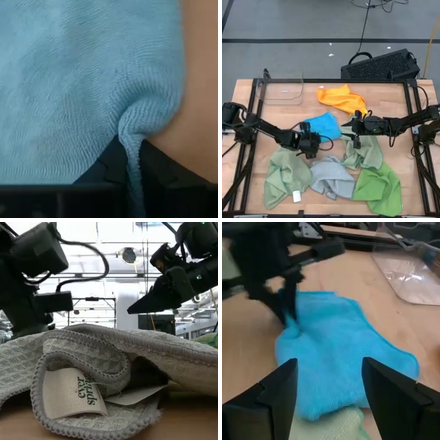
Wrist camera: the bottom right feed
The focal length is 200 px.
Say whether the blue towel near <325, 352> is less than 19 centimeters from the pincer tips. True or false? True
